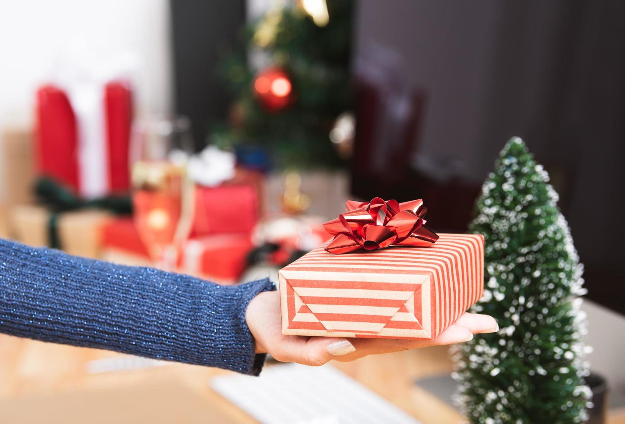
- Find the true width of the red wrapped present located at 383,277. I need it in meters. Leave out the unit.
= 0.10
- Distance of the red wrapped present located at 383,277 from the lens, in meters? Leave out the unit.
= 0.76
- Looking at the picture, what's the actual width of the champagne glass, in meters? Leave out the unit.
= 0.07
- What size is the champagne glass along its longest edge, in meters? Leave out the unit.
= 0.19
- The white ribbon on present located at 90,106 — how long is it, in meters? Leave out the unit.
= 0.27
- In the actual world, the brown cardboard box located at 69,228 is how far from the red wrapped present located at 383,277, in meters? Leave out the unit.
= 0.90
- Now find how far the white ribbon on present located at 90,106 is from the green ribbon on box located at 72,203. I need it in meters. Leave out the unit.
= 0.25
